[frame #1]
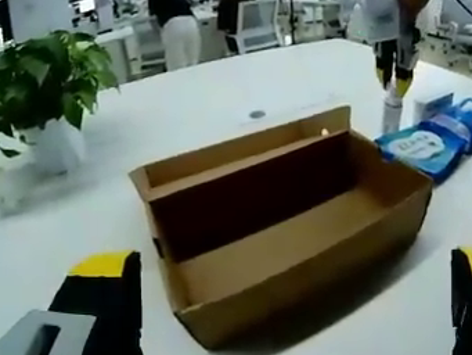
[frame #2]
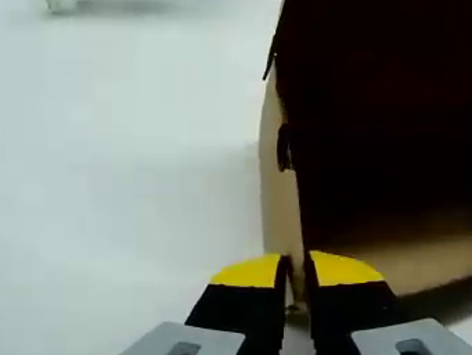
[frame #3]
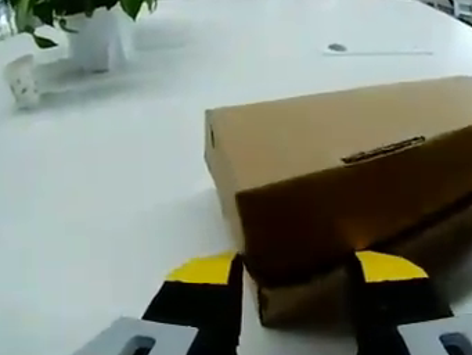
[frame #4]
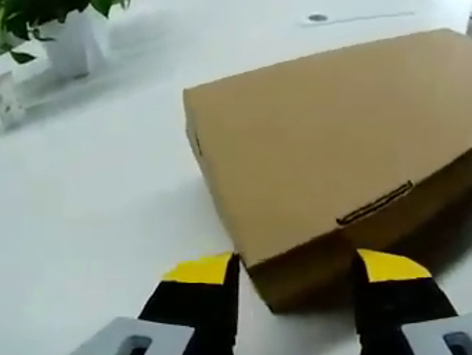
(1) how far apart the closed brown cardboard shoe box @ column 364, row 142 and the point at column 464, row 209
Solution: 15.1 centimeters
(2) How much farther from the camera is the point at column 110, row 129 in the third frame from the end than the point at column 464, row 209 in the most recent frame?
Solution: 5.9 centimeters
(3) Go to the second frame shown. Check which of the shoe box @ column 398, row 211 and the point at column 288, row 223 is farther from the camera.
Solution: the shoe box @ column 398, row 211
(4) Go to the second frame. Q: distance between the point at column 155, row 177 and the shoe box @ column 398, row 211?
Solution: 19.8 centimeters
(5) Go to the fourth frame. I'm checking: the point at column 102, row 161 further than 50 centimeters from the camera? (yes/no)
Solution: no
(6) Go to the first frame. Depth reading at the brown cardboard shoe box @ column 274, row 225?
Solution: 38.8 centimeters
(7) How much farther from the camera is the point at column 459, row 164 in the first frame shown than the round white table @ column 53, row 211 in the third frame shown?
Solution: 11.1 centimeters
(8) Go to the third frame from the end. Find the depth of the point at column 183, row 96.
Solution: 28.4 centimeters
